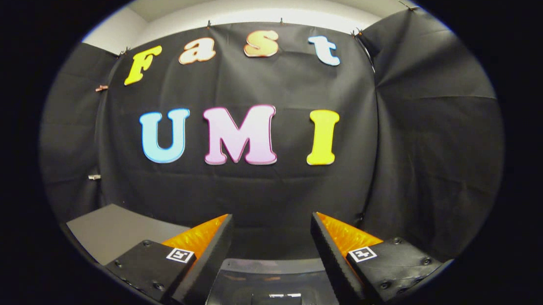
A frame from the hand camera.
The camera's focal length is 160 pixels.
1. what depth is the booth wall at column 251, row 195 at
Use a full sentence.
The booth wall at column 251, row 195 lies at roughly 30.5 inches from the camera.
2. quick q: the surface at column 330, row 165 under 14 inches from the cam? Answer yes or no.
no
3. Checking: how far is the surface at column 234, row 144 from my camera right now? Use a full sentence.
The z-distance from the camera to the surface at column 234, row 144 is 29.5 inches.
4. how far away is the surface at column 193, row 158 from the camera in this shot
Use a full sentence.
The surface at column 193, row 158 sits 28.9 inches from the camera.
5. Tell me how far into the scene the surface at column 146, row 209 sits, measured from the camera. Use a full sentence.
Judging by eye, the surface at column 146, row 209 is 28.9 inches from the camera.
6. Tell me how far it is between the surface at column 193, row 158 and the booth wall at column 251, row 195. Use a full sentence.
The real-world distance between the surface at column 193, row 158 and the booth wall at column 251, row 195 is approximately 14.3 inches.
